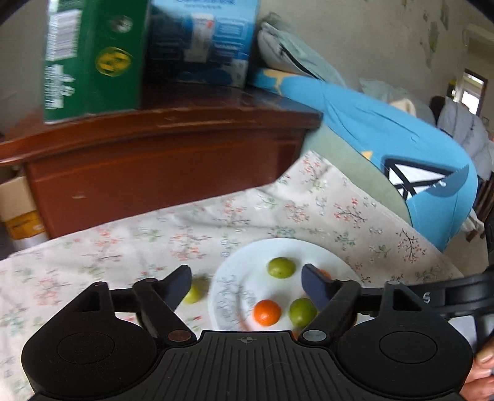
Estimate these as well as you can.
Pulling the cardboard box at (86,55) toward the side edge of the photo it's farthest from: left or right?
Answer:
right
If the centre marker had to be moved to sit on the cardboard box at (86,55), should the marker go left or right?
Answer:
left
